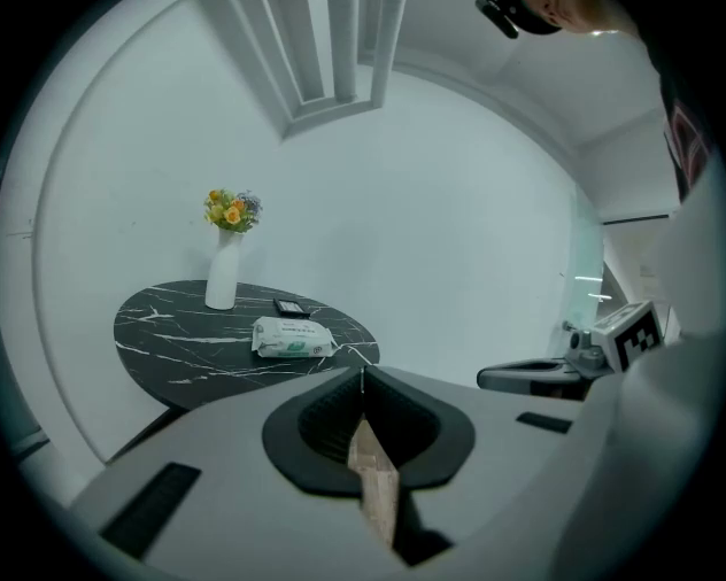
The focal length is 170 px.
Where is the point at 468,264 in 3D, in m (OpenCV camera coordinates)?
(0.596, -0.145, 0.888)

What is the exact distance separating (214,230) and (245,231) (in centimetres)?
28.3

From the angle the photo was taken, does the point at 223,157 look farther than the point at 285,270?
No

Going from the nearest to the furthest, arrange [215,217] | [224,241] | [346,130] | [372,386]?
[372,386], [215,217], [224,241], [346,130]

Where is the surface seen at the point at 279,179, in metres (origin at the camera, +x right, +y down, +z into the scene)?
(-0.484, -0.644, 0.843)

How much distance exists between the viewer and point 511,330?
93.1cm

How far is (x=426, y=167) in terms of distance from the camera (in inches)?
33.51

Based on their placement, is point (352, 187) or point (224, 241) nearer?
point (224, 241)

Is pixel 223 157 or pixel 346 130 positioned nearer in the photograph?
pixel 223 157

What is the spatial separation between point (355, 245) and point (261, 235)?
1.775ft

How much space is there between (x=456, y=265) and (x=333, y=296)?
70.1 centimetres

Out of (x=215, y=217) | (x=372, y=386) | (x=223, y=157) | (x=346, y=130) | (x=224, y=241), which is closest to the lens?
(x=372, y=386)

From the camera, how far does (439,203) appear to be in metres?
0.872

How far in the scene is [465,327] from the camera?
92.3 centimetres

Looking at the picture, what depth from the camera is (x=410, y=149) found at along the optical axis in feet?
2.757

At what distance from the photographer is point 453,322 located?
0.920m

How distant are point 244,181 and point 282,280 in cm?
56.4

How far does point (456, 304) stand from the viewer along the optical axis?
911 mm

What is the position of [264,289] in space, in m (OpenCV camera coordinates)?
(-0.489, -0.001, 0.794)

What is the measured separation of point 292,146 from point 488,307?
1.543m

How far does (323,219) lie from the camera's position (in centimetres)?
87.7

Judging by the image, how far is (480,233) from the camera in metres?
0.871

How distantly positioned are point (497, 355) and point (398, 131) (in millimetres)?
1579
